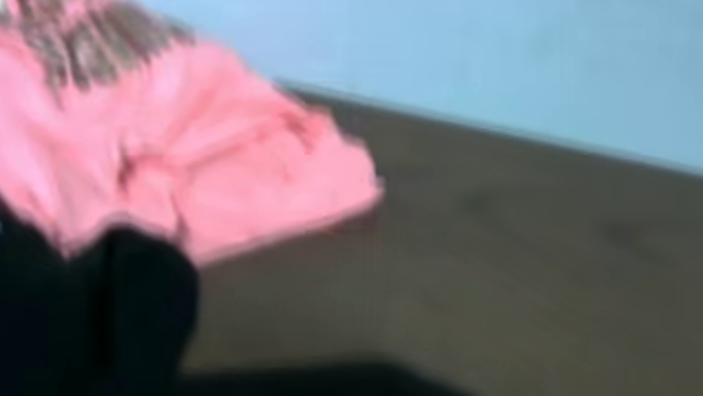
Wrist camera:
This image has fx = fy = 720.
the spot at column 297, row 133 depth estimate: 52.6 cm.
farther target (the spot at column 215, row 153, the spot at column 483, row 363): The spot at column 215, row 153.
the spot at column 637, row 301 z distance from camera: 47.4 cm.
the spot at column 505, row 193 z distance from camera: 54.6 cm.
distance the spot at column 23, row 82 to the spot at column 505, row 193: 34.3 cm.
